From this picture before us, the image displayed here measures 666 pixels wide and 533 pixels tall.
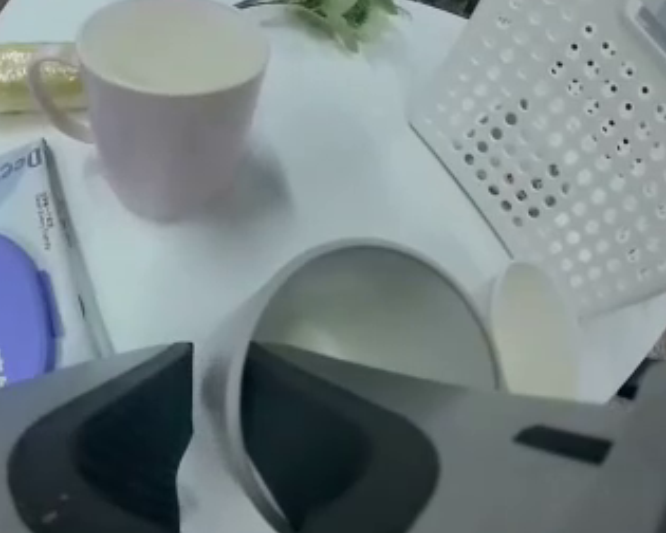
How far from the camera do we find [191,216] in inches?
6.54

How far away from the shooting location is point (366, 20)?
0.288 meters

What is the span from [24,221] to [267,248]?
5.23 inches

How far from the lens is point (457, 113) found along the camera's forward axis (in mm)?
245

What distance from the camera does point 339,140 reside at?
239 mm

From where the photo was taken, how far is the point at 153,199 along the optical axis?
0.459 ft

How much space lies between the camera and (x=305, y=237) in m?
0.196

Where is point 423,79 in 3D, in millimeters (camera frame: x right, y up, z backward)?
(113, 197, -331)

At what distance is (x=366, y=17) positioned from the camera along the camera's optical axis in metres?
0.285

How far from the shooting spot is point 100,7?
18.5cm

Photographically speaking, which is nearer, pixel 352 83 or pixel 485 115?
pixel 485 115

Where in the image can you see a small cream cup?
[540,331]

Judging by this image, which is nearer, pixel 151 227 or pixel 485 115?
pixel 151 227

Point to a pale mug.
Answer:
(168,100)

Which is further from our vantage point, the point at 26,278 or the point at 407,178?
the point at 407,178

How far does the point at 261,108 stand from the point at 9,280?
7.99 inches

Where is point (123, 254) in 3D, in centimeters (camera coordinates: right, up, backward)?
(-10.6, 0.2, -14.3)

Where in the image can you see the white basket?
(593, 130)

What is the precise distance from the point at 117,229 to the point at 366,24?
32.7 cm

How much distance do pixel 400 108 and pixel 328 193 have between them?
14.0 cm
